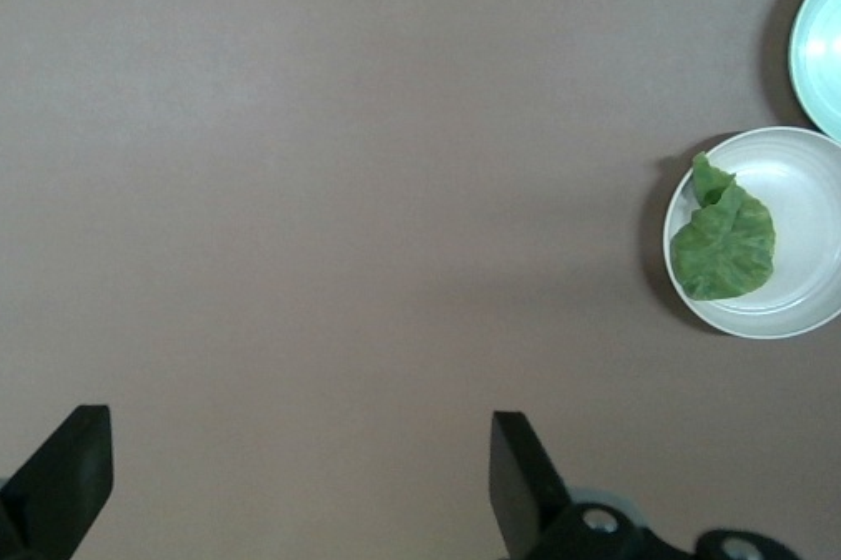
In a selfie-style mirrored version of this photo, is the crinkled green lettuce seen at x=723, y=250 on the right side? no
Hooking the crinkled green lettuce and towing it leftward across the picture would take it which way, toward the centre or away from the centre? toward the centre
